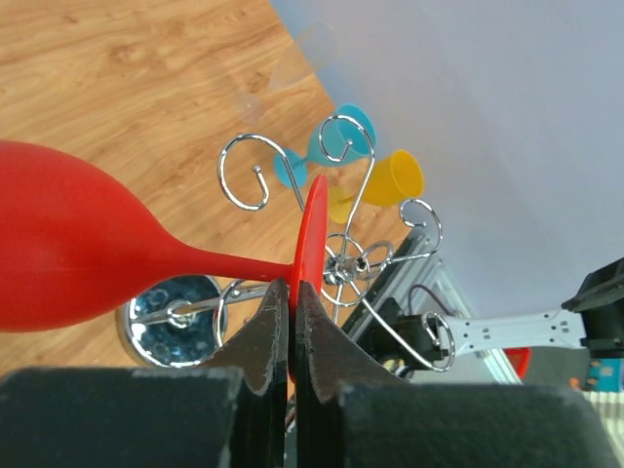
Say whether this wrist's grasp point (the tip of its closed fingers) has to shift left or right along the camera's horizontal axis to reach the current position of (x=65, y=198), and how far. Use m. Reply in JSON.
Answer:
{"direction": "left", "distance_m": 0.079}

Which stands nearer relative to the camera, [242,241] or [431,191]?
[242,241]

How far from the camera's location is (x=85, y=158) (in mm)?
526

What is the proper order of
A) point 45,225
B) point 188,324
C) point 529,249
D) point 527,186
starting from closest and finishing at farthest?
point 45,225, point 188,324, point 527,186, point 529,249

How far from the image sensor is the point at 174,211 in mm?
589

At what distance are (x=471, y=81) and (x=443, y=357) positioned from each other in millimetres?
478

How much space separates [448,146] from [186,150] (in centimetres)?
50.5

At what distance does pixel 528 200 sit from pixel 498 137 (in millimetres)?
135

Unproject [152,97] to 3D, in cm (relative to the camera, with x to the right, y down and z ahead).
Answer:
(-23.5, -20.0, 61.1)

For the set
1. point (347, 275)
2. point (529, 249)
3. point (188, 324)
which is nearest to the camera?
point (347, 275)

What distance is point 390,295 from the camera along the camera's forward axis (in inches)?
33.40

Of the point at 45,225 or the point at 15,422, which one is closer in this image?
the point at 15,422

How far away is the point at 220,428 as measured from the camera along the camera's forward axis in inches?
1.24

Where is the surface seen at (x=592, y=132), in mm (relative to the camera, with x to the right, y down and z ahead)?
(454, -165, 696)

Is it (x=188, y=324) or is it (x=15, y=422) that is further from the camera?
(x=188, y=324)

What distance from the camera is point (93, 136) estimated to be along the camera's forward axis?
1.770ft

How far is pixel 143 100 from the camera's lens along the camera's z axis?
601 millimetres

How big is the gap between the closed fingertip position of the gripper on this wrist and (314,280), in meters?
0.013

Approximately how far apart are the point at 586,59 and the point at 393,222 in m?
0.431

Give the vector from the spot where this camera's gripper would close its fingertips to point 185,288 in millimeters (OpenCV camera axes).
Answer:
(-162, 53, 407)

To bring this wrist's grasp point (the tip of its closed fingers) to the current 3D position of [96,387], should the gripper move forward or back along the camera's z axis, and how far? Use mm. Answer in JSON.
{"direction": "back", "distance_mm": 117}

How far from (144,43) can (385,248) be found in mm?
567

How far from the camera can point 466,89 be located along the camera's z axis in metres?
0.766

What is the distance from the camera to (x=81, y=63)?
0.553 metres

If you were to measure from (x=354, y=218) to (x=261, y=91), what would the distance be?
0.297 metres

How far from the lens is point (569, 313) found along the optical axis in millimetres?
614

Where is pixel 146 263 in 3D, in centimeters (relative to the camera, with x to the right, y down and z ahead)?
(-6.0, 1.1, 15.1)
